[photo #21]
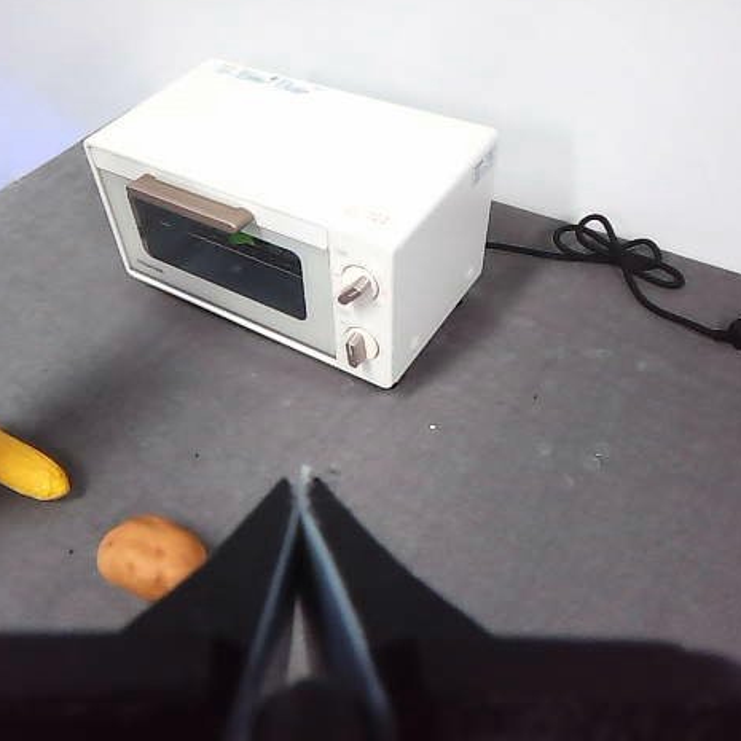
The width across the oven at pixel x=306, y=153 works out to 265 mm.
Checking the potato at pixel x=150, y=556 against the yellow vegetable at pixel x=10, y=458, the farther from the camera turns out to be the yellow vegetable.
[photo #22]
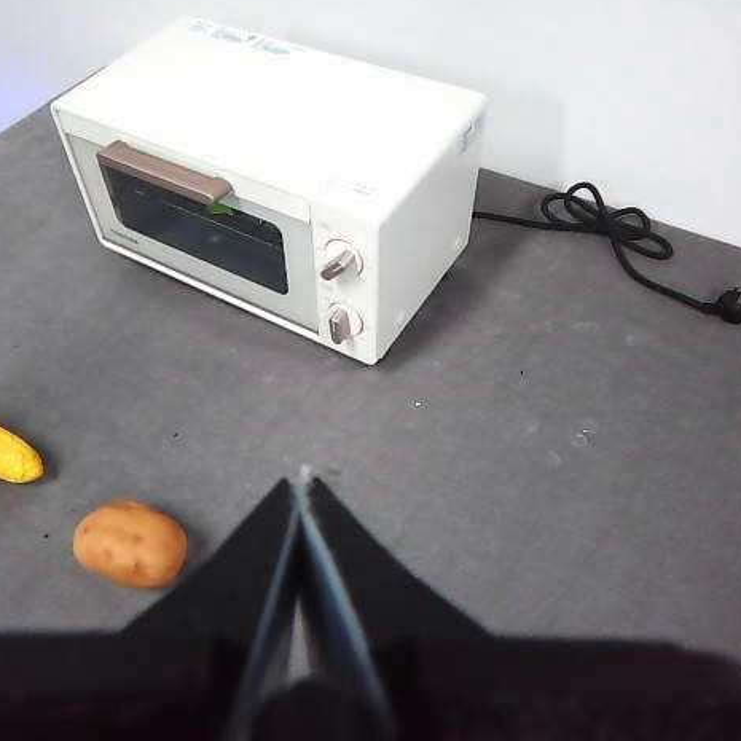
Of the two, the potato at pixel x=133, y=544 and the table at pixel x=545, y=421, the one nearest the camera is the potato.
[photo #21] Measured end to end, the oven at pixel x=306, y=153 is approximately 428 mm.
